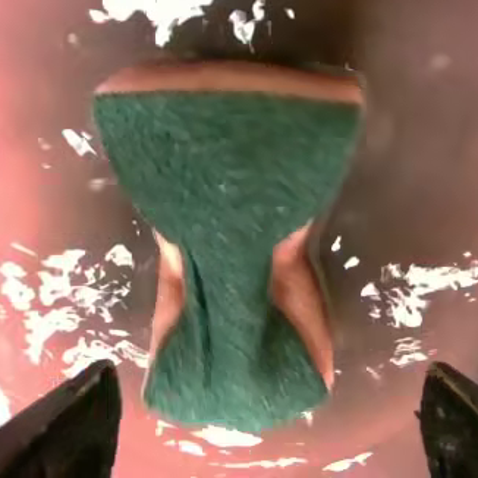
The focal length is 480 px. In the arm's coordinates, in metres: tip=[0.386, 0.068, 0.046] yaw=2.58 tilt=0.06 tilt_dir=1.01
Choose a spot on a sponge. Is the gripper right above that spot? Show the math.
Sponge: at (229, 228)
Going straight down, the gripper lands at: (268, 325)
Error right in the image ≈ -0.008 m
Error up in the image ≈ 0.026 m
Image right, in the arm's axes = (cos(yaw), sin(yaw)) = (cos(2.58), sin(2.58)) = (-0.846, 0.533)
Image up, in the arm's axes = (-sin(yaw), cos(yaw)) = (-0.533, -0.846)
Move = error right × image right + error up × image up = -0.008 × (-0.846, 0.533) + 0.026 × (-0.533, -0.846) = (-0.007, -0.026) m
Target = tip + move = (0.386, 0.068) + (-0.007, -0.026) = (0.379, 0.042) m
Length of the move = √((-0.007)² + (-0.026)²) = 0.027 m
Lined up (within 0.02 m)? 0.027 ≥ 0.02, so no
